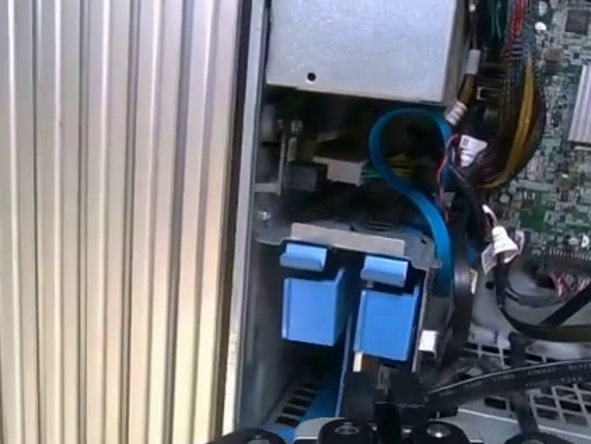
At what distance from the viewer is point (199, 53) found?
0.378 meters

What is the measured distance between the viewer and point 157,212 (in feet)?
1.338

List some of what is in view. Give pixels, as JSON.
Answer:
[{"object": "blue cable", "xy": [425, 202]}]

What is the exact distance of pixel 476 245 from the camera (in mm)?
251

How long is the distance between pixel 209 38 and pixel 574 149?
24.0 centimetres

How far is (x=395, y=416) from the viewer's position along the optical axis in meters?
0.133

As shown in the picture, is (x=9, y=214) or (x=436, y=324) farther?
(x=9, y=214)

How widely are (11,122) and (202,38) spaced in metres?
0.168

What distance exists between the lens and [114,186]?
1.356 feet

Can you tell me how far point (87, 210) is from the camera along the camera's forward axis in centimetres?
42.6

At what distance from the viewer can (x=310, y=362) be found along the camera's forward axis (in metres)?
0.349

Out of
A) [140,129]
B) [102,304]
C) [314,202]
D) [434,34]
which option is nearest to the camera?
[434,34]

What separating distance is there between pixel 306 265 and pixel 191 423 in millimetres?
281

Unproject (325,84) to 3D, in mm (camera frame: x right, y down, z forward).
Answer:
(11, -47, 190)

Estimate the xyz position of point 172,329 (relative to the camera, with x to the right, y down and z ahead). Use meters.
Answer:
(-0.092, 0.082, 0.427)

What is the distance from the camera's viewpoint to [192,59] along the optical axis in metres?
0.380

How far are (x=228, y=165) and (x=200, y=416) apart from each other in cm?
19.6

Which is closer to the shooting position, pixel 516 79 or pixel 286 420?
pixel 516 79
